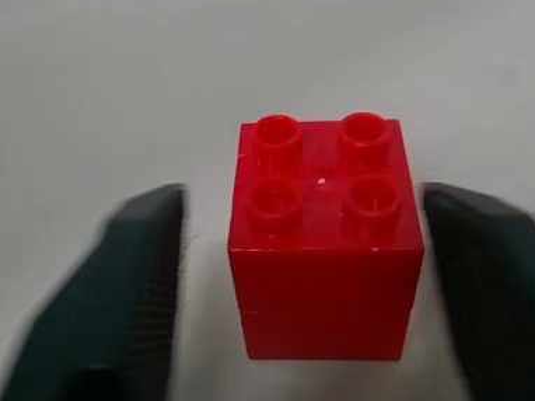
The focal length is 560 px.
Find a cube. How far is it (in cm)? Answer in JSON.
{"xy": [324, 233], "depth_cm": 8.9}
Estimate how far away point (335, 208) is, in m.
0.093
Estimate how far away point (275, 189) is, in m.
0.093
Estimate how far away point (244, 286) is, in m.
0.094
